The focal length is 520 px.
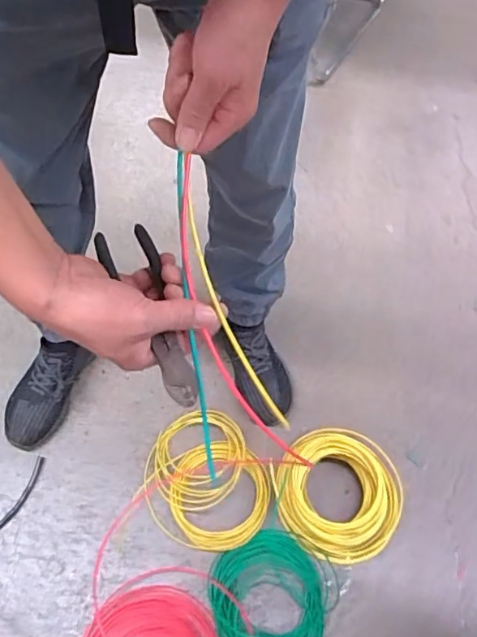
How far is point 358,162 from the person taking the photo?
1406 mm

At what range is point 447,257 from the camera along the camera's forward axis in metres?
1.228

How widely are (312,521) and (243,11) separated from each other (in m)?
0.771

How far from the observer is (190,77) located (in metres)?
0.402

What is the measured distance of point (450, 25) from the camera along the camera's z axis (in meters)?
1.625

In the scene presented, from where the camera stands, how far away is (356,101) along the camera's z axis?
1540mm

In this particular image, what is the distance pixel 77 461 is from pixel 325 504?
46.1 centimetres

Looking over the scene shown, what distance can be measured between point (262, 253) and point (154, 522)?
0.507 meters

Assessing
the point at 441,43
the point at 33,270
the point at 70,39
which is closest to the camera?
the point at 33,270

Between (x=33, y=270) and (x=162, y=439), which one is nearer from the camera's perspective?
(x=33, y=270)

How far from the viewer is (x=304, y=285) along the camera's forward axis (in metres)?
1.177

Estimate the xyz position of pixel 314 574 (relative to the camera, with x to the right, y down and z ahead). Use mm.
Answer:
(123, 416, 876)

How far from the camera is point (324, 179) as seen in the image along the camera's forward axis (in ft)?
4.362

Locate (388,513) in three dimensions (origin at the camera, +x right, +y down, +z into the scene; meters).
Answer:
(0.256, 0.332, 0.921)

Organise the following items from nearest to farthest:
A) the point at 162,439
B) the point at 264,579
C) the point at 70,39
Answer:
the point at 70,39 → the point at 264,579 → the point at 162,439

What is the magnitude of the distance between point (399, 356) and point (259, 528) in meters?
0.447

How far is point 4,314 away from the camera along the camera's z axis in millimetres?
1069

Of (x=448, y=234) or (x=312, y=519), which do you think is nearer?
(x=312, y=519)

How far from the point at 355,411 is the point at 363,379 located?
7.7 centimetres

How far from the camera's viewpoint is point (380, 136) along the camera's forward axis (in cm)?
145.0

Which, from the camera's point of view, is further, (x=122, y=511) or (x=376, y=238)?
(x=376, y=238)

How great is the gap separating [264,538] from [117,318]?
0.683 metres

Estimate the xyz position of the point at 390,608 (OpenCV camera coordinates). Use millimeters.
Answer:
(251, 479, 895)
